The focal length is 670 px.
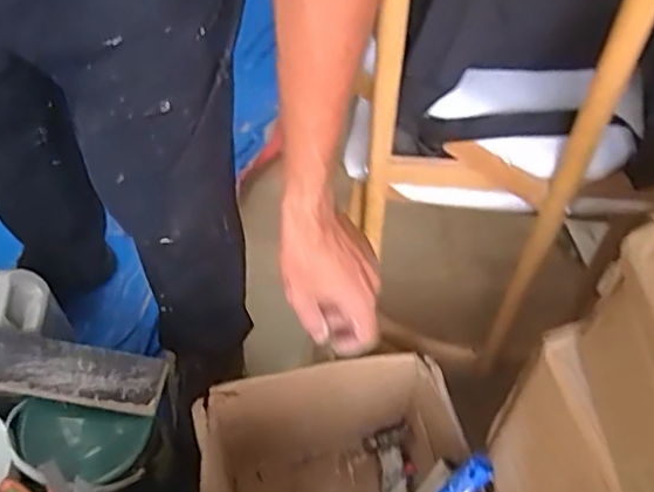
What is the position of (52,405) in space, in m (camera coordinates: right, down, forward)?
(-0.362, 0.211, 0.840)

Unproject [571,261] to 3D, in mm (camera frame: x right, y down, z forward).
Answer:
(424, 33, 1219)

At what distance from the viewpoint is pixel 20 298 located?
0.926m

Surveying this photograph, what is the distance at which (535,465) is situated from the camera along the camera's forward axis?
611 millimetres

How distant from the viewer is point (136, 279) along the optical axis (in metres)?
1.162

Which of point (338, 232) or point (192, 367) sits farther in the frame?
point (192, 367)

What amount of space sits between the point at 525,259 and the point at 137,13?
44.7 cm

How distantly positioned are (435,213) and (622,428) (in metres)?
0.813

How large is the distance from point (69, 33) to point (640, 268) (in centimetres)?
44.2

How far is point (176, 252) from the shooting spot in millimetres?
697

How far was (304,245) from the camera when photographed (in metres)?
0.535

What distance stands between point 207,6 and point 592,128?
33.8cm

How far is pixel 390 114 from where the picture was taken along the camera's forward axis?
2.213 ft

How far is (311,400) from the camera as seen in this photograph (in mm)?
884

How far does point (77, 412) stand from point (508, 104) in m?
0.634

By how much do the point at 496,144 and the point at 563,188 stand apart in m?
0.079

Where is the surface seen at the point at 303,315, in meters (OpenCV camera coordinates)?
(-0.022, 0.062, 0.580)

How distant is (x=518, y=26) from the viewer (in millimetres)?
638

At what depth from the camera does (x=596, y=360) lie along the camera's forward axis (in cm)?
51.6
